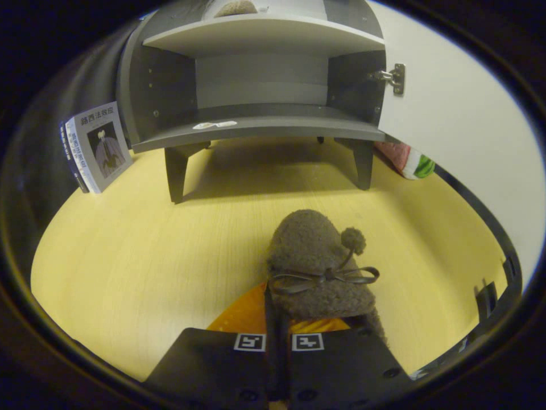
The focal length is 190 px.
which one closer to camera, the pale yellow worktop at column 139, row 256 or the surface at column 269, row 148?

pale yellow worktop at column 139, row 256

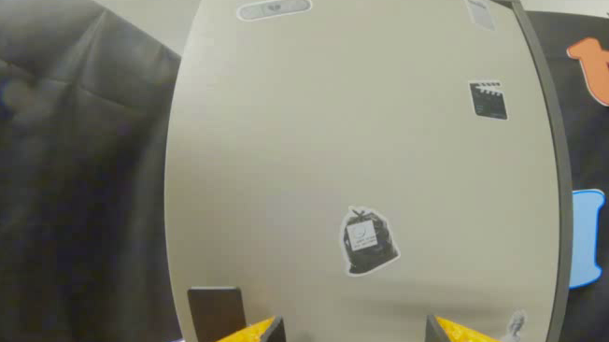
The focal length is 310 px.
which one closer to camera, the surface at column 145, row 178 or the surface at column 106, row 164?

surface at column 106, row 164

